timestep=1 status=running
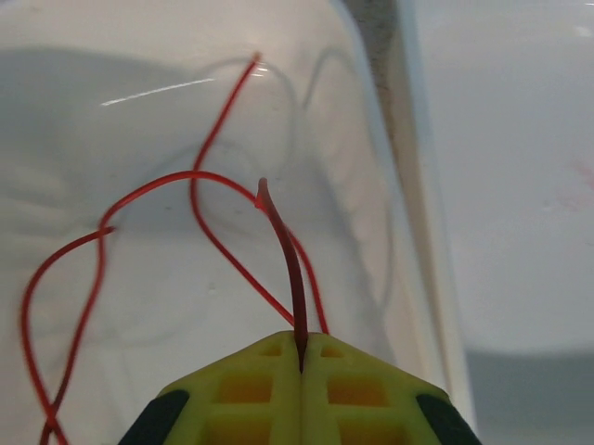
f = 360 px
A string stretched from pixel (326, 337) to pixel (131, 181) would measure 14.5 cm.
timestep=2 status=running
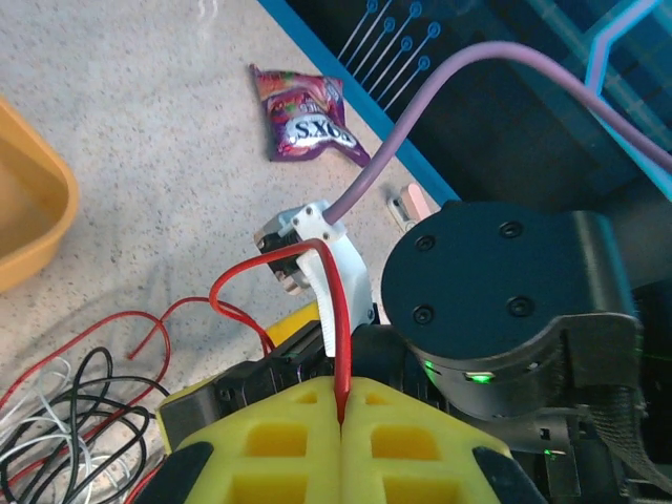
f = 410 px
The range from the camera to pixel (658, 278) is 52.3 cm.
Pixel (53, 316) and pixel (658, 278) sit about 66.4 cm from each other.
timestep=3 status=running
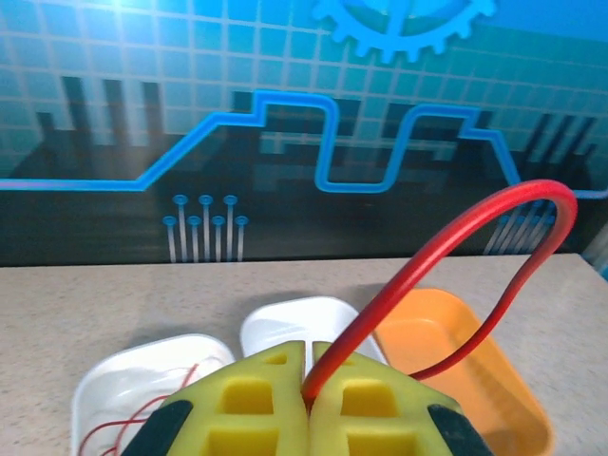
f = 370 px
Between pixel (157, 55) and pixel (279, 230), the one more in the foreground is pixel (157, 55).
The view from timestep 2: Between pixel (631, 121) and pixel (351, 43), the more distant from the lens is pixel (351, 43).
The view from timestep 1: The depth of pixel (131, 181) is 18.6 cm.
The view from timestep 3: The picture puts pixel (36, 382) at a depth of 43.6 cm.
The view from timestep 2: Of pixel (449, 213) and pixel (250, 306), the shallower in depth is pixel (449, 213).
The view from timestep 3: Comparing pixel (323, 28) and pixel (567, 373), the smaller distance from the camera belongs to pixel (323, 28).
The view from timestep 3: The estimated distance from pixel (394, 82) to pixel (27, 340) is 59.2 cm.
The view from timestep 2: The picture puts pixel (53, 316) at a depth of 29.0 cm.
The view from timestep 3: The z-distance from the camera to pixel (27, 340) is 47.3 cm.
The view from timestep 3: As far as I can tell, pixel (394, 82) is 50.0 cm from the camera.
